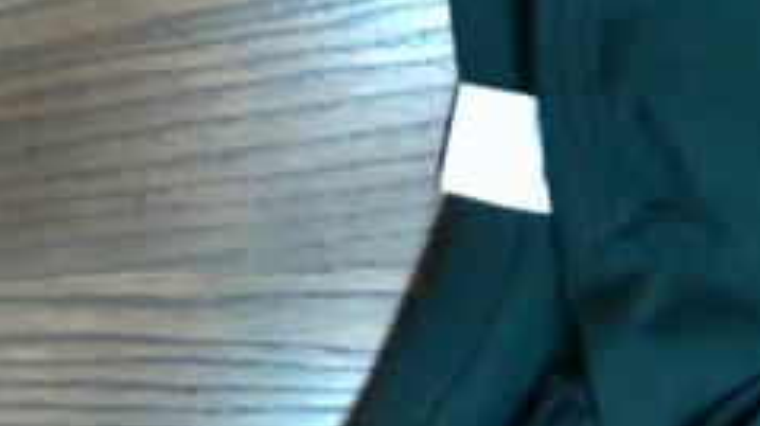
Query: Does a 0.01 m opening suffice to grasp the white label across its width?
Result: No.
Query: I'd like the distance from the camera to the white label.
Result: 0.244 m.
